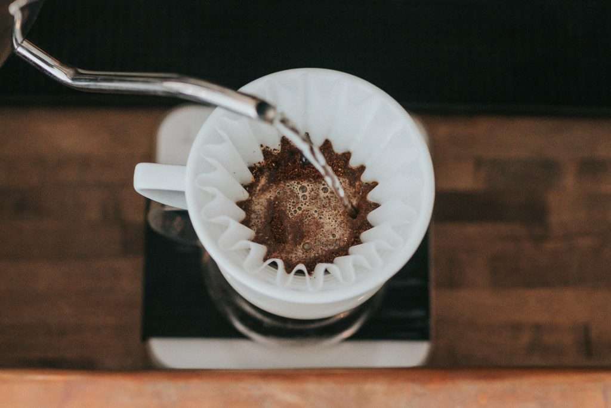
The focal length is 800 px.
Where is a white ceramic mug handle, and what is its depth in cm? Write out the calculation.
Pixel: (161, 183)
Opposite edges: (133, 170), (184, 194)
Apparent span = sqrt((184 - 133)**2 + (194 - 170)**2) = 56 px
Real span ~ 2.5 cm
Distance from the camera = focal length * real span / apparent span = 800 * 2.5 / 56 = 35.7 cm
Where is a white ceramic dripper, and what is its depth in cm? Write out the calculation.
Pixel: (347, 132)
Opposite edges: (142, 193), (432, 174)
Apparent span = sqrt((432 - 142)**2 + (193 - 174)**2) = 291 px
Real span ~ 13.2 cm
Distance from the camera = focal length * real span / apparent span = 800 * 13.2 / 291 = 36.3 cm
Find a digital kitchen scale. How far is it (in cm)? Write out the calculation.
Pixel: (208, 318)
Opposite edges: (145, 261), (426, 355)
Apparent span = sqrt((426 - 145)**2 + (355 - 261)**2) = 296 px
Real span ~ 17.7 cm
Distance from the camera = focal length * real span / apparent span = 800 * 17.7 / 296 = 47.8 cm
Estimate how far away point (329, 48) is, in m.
0.54
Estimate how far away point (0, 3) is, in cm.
39.6
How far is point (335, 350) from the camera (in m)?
0.47
